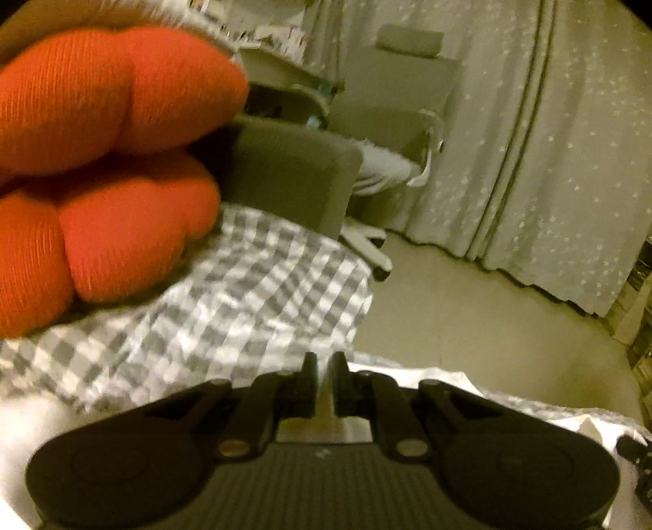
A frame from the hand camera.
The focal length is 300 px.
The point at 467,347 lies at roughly 92.8 cm from the camera.
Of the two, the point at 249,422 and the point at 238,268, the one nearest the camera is the point at 249,422.
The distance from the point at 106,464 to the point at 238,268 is 25.2 cm.
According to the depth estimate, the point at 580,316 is 139.2 cm from the camera.
